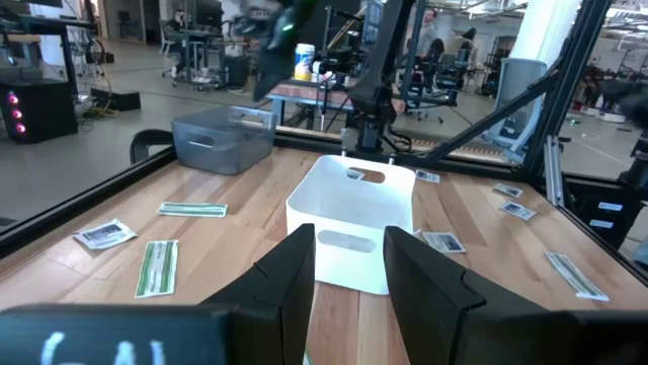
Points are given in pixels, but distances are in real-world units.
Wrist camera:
The straight-line distance between the spot at pixel <452, 32> and the spot at pixel <50, 283> is one hundred seventy-two inches.
The straight-line distance between the spot at pixel <74, 151> and the spot at pixel <595, 309> is one hundred thirty-nine inches.
The straight-line distance between the spot at pixel <465, 207> and the spot at pixel <137, 149> is twenty-four inches.
